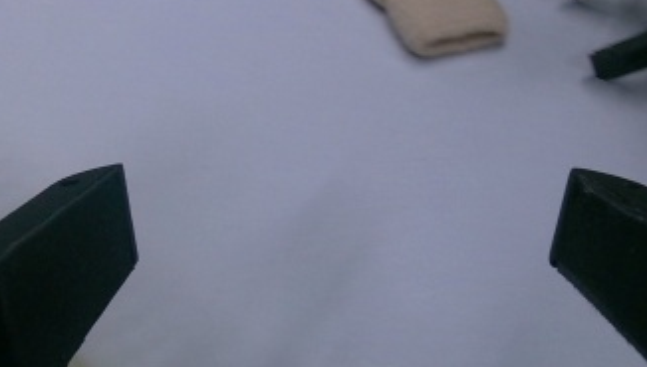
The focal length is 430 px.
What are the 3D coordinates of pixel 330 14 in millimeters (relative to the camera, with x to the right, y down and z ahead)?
(5, -120, 309)

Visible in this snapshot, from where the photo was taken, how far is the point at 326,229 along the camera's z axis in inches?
8.69

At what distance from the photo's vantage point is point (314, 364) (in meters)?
0.19

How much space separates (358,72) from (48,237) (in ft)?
0.79

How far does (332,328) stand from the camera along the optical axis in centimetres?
19.5

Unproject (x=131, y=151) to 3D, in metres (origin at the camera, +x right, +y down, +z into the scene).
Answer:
(-0.107, -0.018, 0.239)

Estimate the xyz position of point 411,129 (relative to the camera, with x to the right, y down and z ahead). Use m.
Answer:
(0.052, -0.031, 0.256)

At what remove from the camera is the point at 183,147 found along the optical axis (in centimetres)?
24.2

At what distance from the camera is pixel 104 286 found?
74mm

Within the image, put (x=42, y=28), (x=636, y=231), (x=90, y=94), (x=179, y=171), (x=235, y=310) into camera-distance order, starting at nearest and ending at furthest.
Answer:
(x=636, y=231) → (x=235, y=310) → (x=179, y=171) → (x=90, y=94) → (x=42, y=28)

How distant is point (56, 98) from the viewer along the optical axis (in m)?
0.26

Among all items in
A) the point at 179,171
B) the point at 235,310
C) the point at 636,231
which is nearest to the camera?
the point at 636,231

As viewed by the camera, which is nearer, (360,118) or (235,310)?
(235,310)

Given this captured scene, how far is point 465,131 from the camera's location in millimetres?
257

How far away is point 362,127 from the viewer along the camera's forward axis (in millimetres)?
255

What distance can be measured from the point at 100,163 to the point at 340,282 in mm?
146

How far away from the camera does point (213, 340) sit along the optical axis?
0.620ft

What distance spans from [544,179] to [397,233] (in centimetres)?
9.3

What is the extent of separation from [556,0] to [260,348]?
0.32 meters

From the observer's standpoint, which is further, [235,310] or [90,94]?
[90,94]

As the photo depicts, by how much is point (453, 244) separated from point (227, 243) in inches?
4.50

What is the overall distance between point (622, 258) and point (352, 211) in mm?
164
